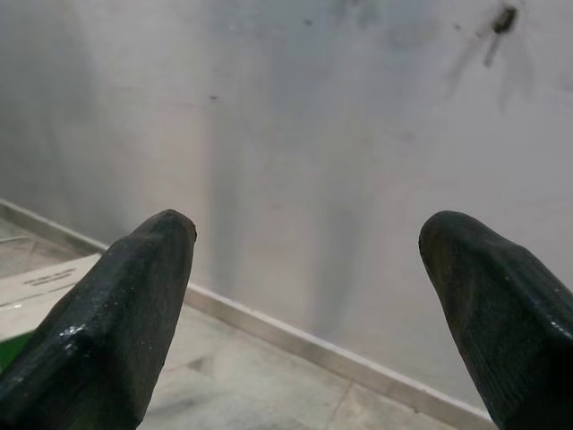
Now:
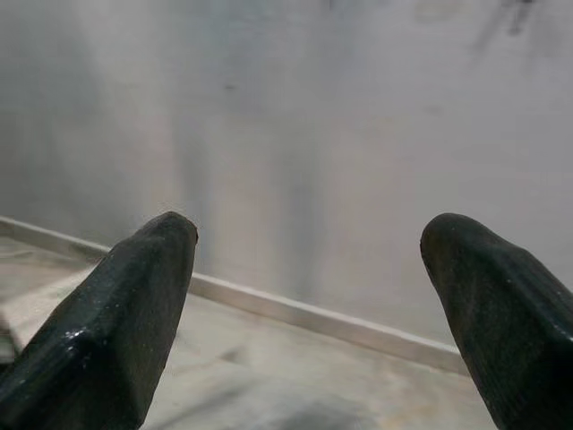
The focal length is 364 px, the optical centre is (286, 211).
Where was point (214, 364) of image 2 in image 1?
[178, 370]
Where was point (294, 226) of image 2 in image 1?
[270, 240]
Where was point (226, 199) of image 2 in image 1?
[208, 206]
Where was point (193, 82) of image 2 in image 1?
[183, 89]
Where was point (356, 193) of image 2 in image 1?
[333, 214]
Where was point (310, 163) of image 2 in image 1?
[289, 179]
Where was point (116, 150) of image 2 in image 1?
[109, 148]
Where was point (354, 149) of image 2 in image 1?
[334, 169]
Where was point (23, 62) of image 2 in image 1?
[32, 57]
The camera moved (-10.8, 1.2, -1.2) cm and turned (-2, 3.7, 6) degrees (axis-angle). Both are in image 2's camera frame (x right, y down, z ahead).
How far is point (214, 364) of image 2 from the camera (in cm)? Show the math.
Match in image 1: (178, 370)
Lens distortion: small
Corrected for the turn = (178, 370) rotated by (2, -3.7, -6) degrees = (171, 370)
Parallax in x = 171 - 214 = -43 px
Pixels from centre = 171 - 286 = -115 px
Depth = (focal length × move right - pixels from centre × move ahead) / parallax = (364 × (-10.8) - (-115) × (-1.2)) / (-43) = (-3931.2 - 138) / (-43) = -4069.2 / (-43) = 94.6 cm
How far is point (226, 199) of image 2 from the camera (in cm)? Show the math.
Match in image 1: (208, 206)
Lens distortion: small
Corrected for the turn = (208, 206) rotated by (2, -3.7, -6) degrees = (182, 203)
Parallax in x = 182 - 226 = -44 px
Pixels from centre = 182 - 286 = -104 px
Depth = (focal length × move right - pixels from centre × move ahead) / parallax = (364 × (-10.8) - (-104) × (-1.2)) / (-44) = (-3931.2 - 124.8) / (-44) = -4056 / (-44) = 92.2 cm
